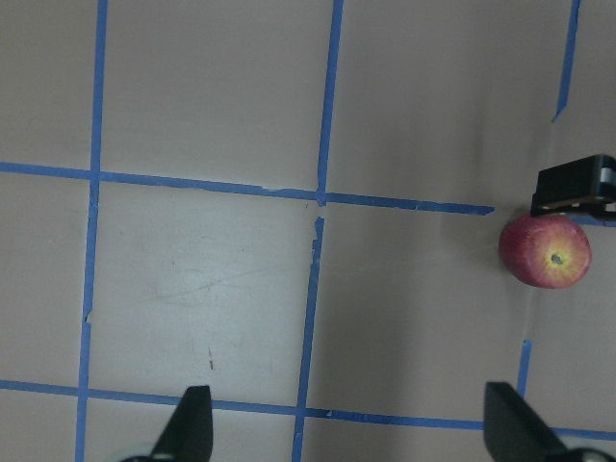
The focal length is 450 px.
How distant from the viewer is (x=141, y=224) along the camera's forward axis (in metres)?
0.473

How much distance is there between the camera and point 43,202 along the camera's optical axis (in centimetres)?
47.0

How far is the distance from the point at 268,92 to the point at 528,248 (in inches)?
11.74

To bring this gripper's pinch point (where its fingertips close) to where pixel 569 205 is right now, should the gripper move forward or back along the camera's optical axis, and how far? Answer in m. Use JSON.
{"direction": "forward", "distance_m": 0.147}

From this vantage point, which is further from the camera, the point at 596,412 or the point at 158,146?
the point at 596,412

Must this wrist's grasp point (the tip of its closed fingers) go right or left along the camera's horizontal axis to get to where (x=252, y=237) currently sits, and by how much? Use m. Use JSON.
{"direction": "left", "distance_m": 0.074}

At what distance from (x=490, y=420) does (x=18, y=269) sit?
50.0 centimetres

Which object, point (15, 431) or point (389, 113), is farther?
point (15, 431)

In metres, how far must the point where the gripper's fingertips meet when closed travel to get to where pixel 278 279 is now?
0.322

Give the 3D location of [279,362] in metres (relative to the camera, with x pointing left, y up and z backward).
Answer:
(0.034, -0.142, -0.488)

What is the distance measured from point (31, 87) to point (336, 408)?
469mm

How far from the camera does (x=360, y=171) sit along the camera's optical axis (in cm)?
46.8

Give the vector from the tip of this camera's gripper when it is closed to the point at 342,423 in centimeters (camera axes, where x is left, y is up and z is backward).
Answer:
(-2.3, -15.4, -33.4)

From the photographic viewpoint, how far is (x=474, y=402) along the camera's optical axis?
49.3cm

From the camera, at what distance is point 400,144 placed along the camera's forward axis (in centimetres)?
46.6

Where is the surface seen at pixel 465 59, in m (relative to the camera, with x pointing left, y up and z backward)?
(-0.159, 0.178, -0.458)

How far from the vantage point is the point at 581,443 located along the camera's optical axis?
0.498 meters

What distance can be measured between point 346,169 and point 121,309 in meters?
0.284

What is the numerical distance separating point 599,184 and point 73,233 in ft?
1.559

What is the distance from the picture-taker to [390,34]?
455 millimetres

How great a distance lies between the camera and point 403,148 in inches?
18.35

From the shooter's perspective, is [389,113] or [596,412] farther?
[596,412]

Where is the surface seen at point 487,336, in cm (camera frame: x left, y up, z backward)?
(-19.3, -11.3, -48.6)

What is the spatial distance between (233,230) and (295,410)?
8.25 inches

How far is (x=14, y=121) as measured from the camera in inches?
18.19
